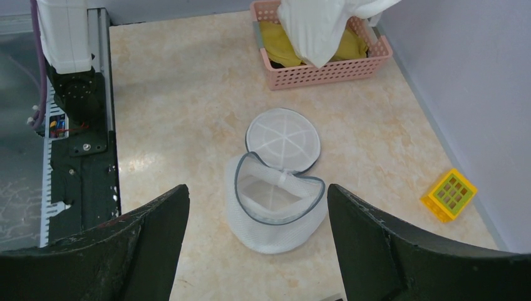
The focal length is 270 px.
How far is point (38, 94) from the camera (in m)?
0.577
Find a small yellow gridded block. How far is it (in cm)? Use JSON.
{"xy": [447, 199], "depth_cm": 54.0}
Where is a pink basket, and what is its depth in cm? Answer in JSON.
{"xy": [354, 69], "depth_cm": 63.1}
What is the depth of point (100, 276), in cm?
6.7
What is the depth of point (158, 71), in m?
0.634
